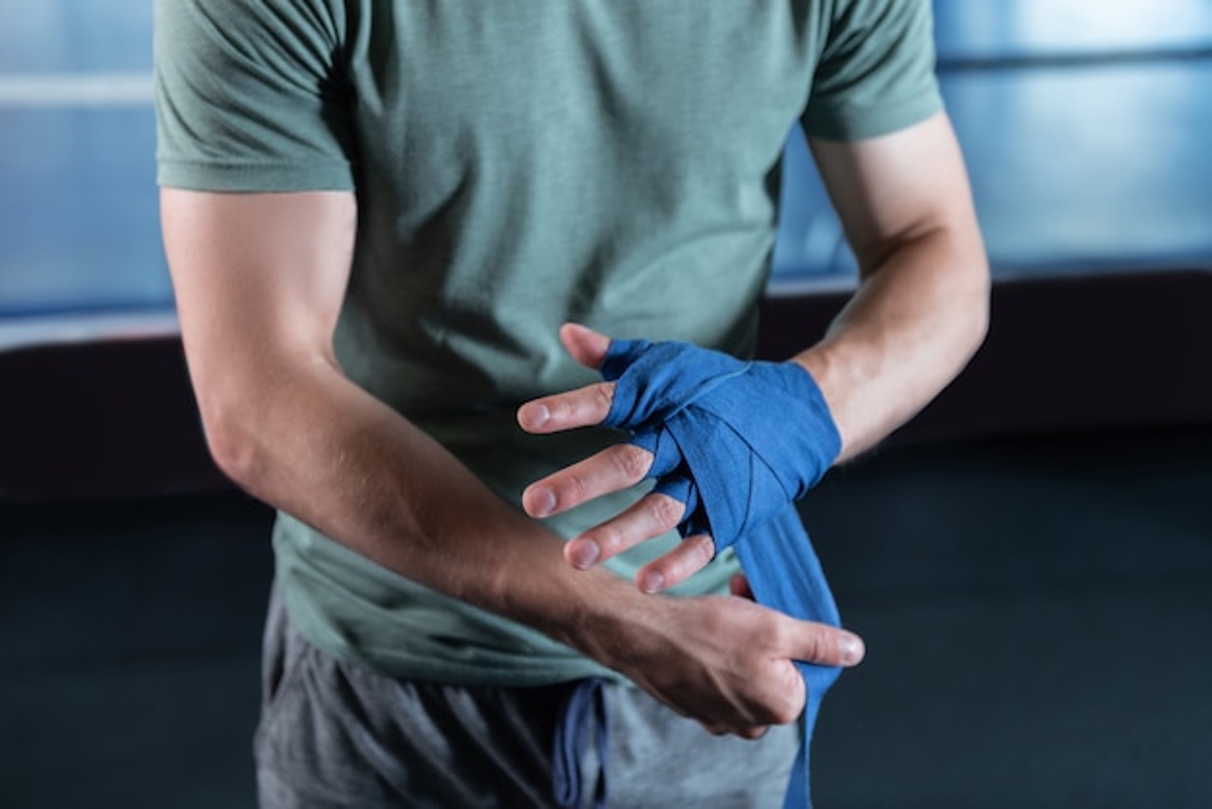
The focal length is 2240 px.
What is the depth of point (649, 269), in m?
1.487
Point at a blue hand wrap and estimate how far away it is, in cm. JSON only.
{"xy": [721, 432], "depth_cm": 132.8}
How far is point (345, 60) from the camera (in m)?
1.376
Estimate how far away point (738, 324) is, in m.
1.554
